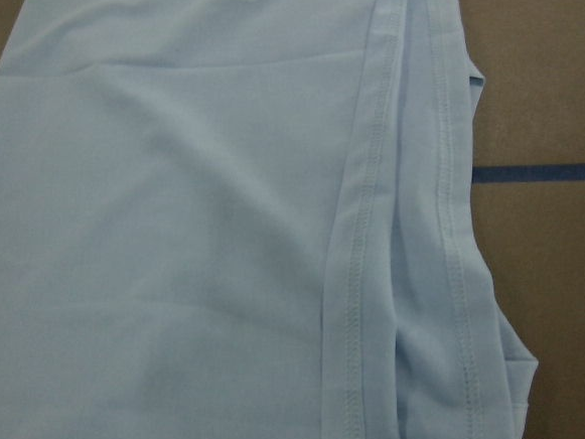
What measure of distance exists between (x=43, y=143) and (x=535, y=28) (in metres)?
0.328

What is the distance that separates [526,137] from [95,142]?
267mm

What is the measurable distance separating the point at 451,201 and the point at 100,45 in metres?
0.282

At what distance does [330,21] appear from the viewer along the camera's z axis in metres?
0.312

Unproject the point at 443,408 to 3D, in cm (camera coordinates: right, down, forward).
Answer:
(6.6, 8.3, 20.5)

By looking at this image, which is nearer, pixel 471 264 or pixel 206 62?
pixel 471 264

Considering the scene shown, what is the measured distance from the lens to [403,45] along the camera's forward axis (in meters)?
0.289

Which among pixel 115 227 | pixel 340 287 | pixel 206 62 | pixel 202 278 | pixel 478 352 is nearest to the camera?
pixel 478 352

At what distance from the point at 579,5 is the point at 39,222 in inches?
14.15

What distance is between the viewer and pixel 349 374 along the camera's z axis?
0.219 meters

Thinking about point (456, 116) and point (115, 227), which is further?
point (115, 227)

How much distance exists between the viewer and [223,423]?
22.4 cm

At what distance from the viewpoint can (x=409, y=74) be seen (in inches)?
11.01

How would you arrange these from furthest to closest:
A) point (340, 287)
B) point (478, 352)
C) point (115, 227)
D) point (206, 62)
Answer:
point (206, 62)
point (115, 227)
point (340, 287)
point (478, 352)

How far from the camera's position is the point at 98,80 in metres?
0.338

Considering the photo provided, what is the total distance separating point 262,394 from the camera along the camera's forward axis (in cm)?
22.5

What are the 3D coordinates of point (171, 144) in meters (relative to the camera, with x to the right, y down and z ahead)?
(-0.077, -0.048, 0.299)

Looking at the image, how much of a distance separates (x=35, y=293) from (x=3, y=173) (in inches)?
3.89

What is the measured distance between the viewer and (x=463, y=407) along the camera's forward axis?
0.666 ft

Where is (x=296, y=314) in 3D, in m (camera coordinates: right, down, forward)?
(0.002, 0.048, 0.237)

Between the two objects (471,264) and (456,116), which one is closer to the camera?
(471,264)

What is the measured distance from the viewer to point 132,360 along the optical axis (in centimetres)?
24.6

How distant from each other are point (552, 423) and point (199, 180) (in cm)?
21.7
